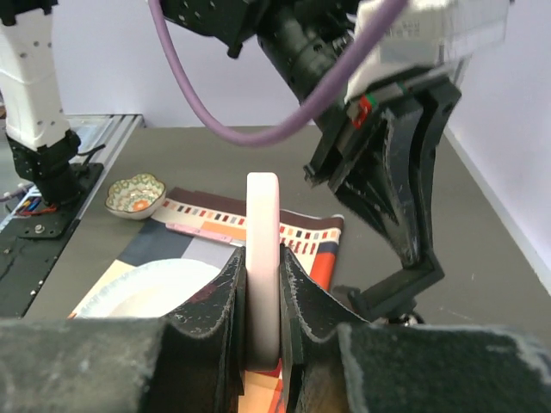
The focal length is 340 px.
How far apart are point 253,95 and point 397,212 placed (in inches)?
25.13

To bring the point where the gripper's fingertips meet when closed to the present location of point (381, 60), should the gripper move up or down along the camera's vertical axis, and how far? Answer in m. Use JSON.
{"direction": "up", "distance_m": 0.092}

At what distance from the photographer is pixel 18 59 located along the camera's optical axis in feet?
1.259

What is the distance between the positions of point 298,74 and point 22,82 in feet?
1.228

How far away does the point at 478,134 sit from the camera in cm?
67.8

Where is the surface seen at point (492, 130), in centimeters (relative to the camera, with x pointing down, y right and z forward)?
(-15.0, 41.0, 63.2)

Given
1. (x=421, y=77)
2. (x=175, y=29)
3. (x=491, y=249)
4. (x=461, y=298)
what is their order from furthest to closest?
(x=175, y=29) → (x=491, y=249) → (x=461, y=298) → (x=421, y=77)

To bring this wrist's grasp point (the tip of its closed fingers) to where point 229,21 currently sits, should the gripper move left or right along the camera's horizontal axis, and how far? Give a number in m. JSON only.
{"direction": "left", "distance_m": 0.028}

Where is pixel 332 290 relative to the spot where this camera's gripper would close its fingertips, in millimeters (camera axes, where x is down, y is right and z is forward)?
(90, 82, 310)

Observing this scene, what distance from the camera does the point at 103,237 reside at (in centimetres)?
53.9

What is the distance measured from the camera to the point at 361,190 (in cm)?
24.3

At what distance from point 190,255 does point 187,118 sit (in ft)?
1.479

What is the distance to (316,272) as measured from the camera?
0.472 metres

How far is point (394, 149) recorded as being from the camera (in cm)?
19.6

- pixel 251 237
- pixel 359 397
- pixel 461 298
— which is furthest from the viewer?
pixel 461 298

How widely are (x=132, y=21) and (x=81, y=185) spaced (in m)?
0.359

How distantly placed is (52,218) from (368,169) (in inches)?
21.43

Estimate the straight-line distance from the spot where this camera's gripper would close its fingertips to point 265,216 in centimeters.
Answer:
3.1

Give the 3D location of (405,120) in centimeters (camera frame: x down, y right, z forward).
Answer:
(-4.8, 7.1, 18.3)

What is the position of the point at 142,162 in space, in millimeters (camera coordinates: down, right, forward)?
(-96, -272, 688)

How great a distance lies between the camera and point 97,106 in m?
0.819

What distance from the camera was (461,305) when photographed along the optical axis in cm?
44.0

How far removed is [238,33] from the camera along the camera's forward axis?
23.4 centimetres

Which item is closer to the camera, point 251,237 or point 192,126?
point 251,237

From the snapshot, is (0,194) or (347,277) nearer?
(347,277)

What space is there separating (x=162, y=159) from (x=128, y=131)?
155 mm

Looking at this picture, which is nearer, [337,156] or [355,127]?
[355,127]
